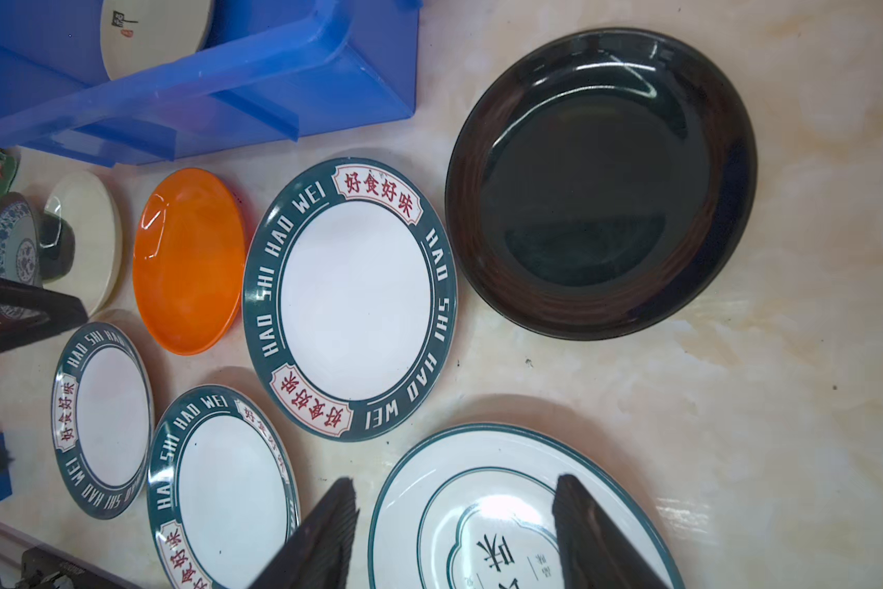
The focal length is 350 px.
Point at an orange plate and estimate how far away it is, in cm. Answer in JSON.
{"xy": [190, 254], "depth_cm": 31.6}
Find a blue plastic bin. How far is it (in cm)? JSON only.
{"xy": [304, 66], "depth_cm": 16.2}
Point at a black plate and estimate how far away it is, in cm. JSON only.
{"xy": [599, 185], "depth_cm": 19.2}
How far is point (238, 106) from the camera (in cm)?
21.2
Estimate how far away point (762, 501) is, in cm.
16.7
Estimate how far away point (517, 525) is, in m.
0.20
